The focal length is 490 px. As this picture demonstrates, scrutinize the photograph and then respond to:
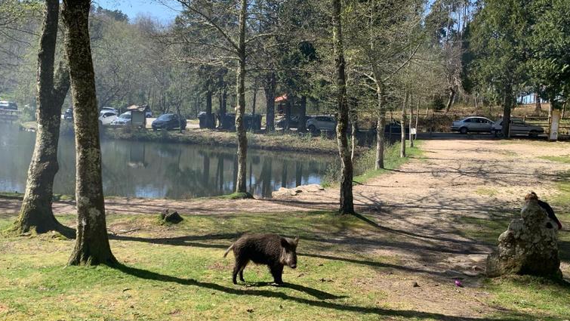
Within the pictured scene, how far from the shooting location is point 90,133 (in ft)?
23.9

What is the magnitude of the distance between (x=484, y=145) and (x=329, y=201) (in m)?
22.5

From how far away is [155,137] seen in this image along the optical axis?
50193 millimetres

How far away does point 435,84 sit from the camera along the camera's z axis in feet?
102

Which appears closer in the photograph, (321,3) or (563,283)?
(563,283)

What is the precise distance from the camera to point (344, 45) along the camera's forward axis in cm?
1403

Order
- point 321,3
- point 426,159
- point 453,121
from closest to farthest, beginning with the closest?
point 321,3, point 426,159, point 453,121

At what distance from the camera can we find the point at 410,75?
78.1ft

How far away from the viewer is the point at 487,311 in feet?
22.0

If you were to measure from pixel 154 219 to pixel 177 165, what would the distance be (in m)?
26.4

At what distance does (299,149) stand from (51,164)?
34355 mm

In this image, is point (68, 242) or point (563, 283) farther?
point (68, 242)

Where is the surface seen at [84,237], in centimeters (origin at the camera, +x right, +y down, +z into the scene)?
(-307, 118, 740)

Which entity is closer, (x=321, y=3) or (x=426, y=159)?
(x=321, y=3)

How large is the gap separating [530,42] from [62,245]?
36345 mm

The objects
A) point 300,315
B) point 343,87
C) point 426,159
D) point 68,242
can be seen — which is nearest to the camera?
point 300,315

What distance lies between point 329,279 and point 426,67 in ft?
69.5

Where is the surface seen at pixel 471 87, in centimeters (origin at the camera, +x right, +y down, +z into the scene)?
(1816, -713, 4781)

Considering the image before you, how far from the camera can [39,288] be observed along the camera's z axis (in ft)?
21.4

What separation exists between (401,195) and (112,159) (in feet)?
92.6

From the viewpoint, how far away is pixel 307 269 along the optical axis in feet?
27.5

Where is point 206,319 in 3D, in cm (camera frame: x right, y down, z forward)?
(-91, 183, 561)

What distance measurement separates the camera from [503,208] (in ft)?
52.6
